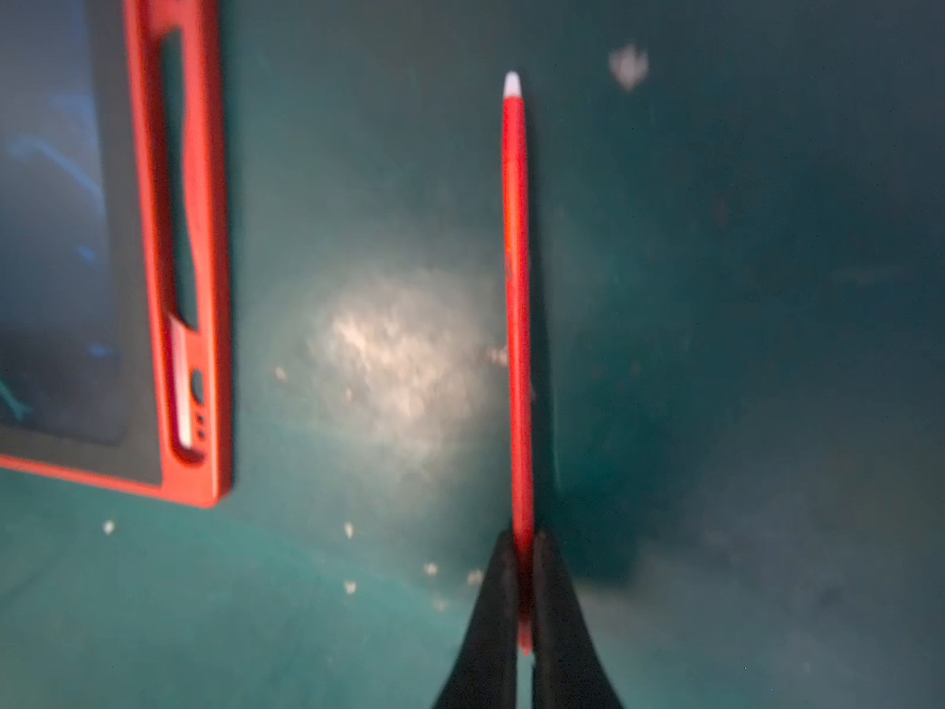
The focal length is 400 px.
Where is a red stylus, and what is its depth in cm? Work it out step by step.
Position in the image: (513, 97)
Edges: (513, 71), (523, 649)
Span in the image = sqrt((523 - 513)**2 + (649 - 71)**2) = 578 px
True span ~ 11.8 cm
Depth = focal length * true span / span in the image = 400 * 11.8 / 578 = 8.2 cm
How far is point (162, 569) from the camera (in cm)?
11.0
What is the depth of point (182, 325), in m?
0.09
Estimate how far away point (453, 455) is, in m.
0.09
